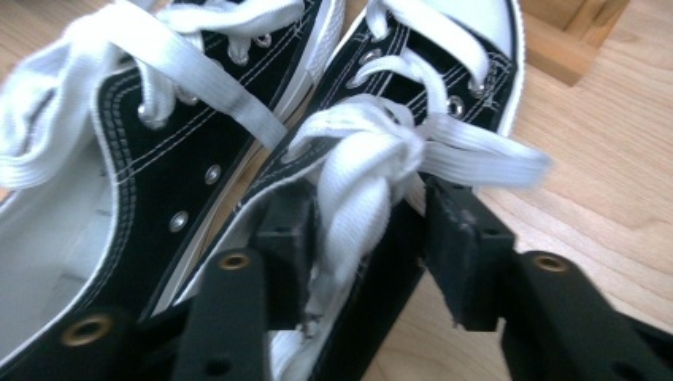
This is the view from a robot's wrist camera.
**Question:** distance camera pixel (432,135)
In centimetres, please.
**Answer:** Looks like 10.8cm.

**Question:** Which of pixel (462,81) and pixel (610,227) is at the front, depth-wise?
**Answer:** Pixel (462,81) is nearer.

**Question:** Which is nearest the camera out of pixel (297,219) and pixel (651,132)?
**Answer:** Going with pixel (297,219).

**Question:** Would pixel (159,123) be more than 7cm from the camera in this shot?
**Answer:** yes

**Question:** does pixel (157,59) exceed 7.1cm in distance from the camera
**Answer:** yes

**Question:** How far would I have to move to get from pixel (651,132) to pixel (610,227) in a straight line? In centimetres, please.
**Answer:** Looks like 6.0cm.

